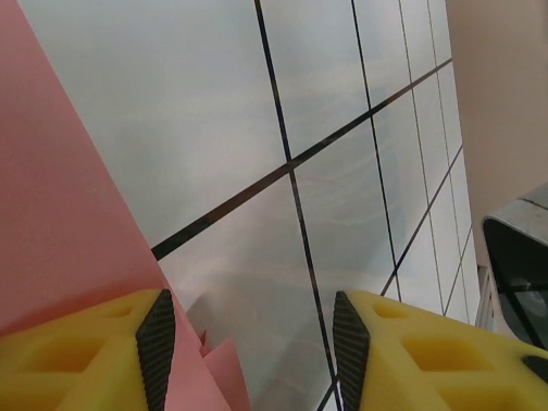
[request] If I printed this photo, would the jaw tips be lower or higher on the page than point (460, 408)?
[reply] higher
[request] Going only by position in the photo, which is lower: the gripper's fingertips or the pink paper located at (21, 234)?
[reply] the gripper's fingertips
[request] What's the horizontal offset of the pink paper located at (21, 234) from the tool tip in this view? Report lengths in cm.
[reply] left: 4
